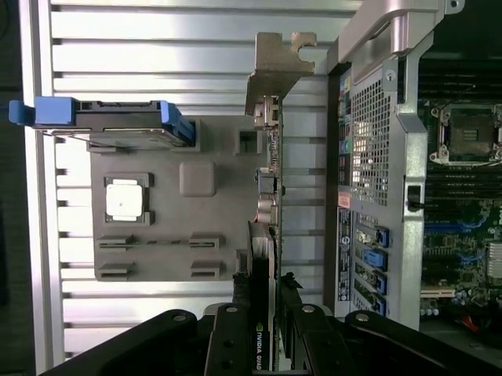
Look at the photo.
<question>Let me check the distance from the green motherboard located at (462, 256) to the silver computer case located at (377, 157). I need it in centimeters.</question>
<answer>Approx. 22.5cm</answer>
